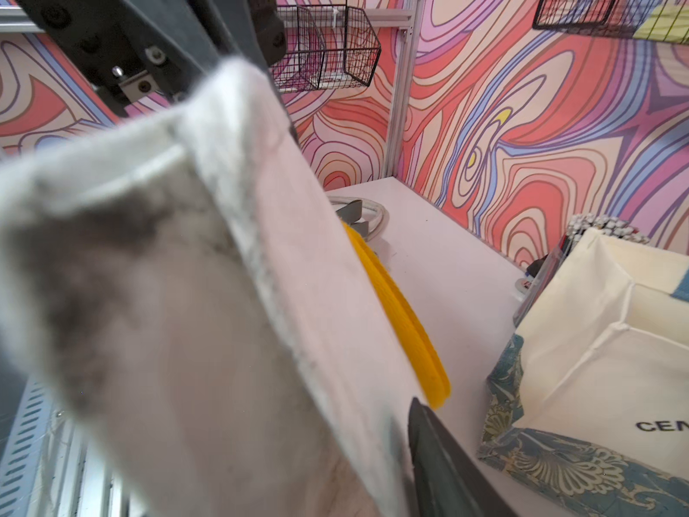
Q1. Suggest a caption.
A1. A robot gripper reaches over a white surface beside an open cream bag and a swirling, colourful wall.

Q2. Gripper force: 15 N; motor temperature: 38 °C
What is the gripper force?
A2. The gripper force is 15 N.

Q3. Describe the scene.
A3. A pale, fuzzy-edged gripper finger with dark smudges fills the foreground, blurred and close to the camera. Behind it is a white surface with a yellow object and an open cream bag with blue patterned trim. The walls have a colourful swirling pattern, and black wire baskets hang above.

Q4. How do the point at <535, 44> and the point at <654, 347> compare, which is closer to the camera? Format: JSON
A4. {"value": "point at <654, 347>"}

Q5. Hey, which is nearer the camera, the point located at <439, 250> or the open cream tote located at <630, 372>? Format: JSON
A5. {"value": "open cream tote"}

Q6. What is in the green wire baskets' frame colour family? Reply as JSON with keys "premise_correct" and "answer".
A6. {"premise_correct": false, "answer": "The wire baskets are black, not green."}

